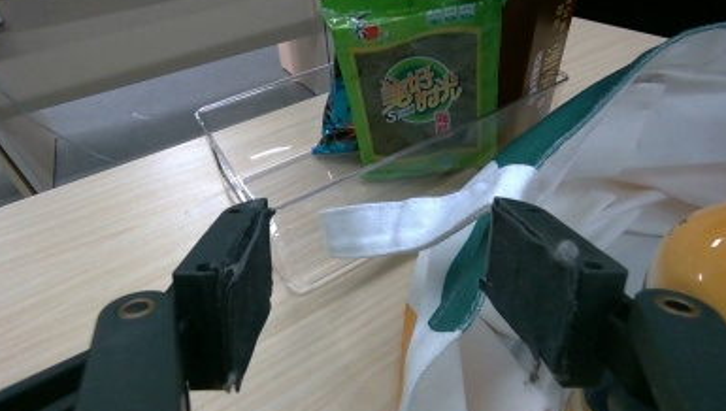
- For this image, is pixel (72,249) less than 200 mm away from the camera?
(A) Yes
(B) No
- B
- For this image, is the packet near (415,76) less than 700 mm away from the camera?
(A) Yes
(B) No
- A
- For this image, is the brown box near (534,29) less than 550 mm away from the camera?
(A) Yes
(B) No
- A
